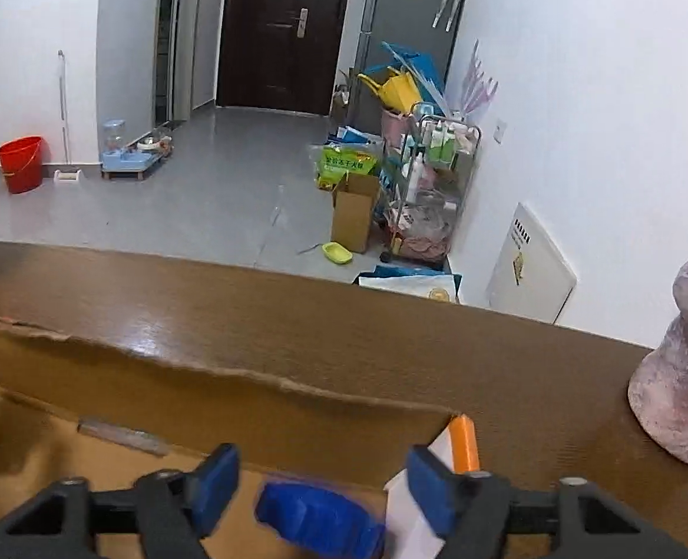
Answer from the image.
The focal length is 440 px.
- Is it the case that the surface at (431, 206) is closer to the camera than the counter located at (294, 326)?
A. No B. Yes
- A. No
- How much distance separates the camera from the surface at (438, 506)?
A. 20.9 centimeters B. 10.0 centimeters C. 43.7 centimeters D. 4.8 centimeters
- B. 10.0 centimeters
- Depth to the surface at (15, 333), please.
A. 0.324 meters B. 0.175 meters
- B. 0.175 meters
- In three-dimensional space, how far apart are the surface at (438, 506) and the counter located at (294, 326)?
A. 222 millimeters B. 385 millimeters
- A. 222 millimeters
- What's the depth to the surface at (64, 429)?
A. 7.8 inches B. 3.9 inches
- A. 7.8 inches
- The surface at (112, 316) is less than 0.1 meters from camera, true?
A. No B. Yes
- A. No
